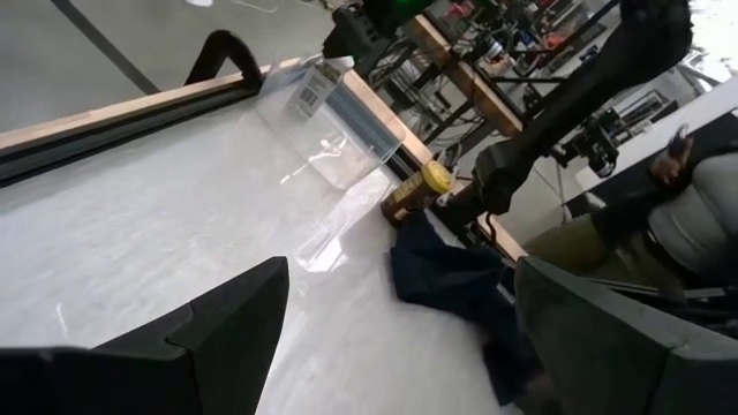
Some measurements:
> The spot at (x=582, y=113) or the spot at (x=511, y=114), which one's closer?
The spot at (x=582, y=113).
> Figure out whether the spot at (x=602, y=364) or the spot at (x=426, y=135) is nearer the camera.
The spot at (x=602, y=364).
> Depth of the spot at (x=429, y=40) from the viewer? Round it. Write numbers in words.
Fifty-eight inches.
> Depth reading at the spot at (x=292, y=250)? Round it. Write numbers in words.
Seventeen inches.
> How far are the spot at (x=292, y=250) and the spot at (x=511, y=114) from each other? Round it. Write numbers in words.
Fifty-four inches.
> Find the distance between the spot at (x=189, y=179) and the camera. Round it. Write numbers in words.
Fifteen inches.
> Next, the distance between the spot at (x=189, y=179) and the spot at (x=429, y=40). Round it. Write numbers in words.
Fifty-two inches.
